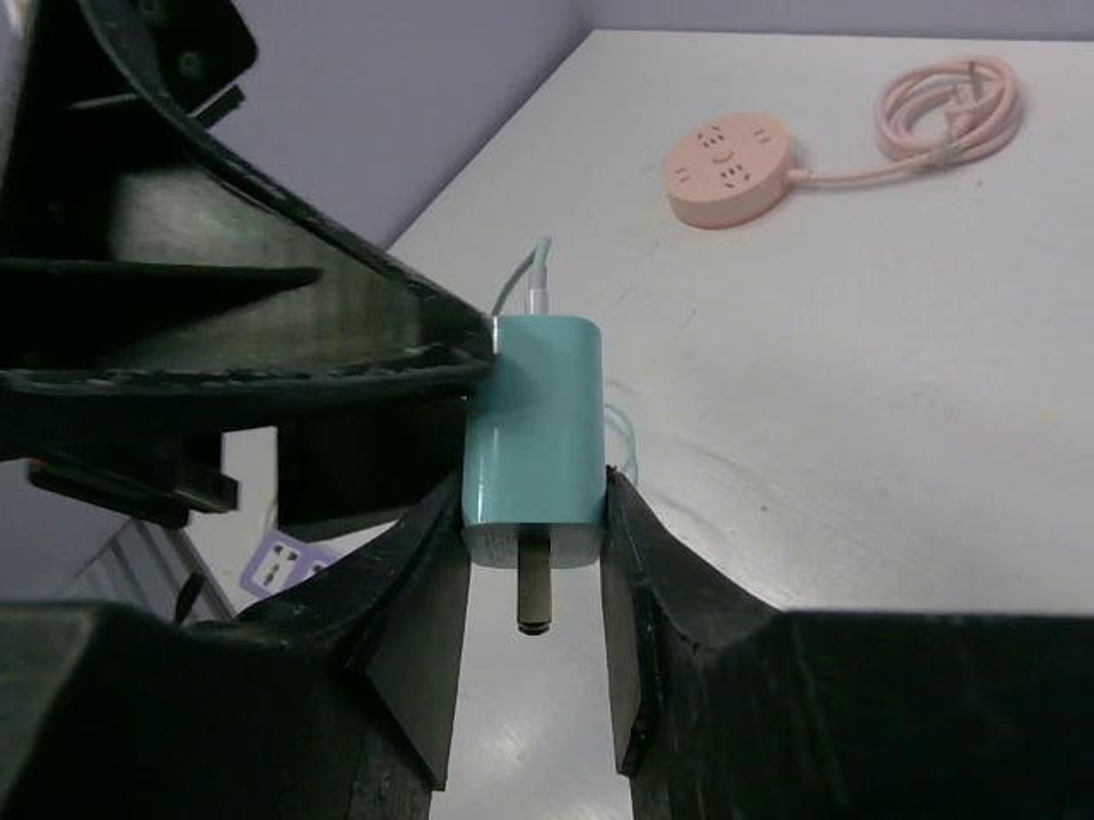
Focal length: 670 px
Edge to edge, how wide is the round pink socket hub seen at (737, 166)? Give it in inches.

3.8 in.

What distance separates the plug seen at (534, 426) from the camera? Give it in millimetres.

123 mm.

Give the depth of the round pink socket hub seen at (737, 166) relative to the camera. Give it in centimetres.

51.4 cm.

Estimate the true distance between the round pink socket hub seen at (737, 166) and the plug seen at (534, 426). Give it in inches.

17.9 in.

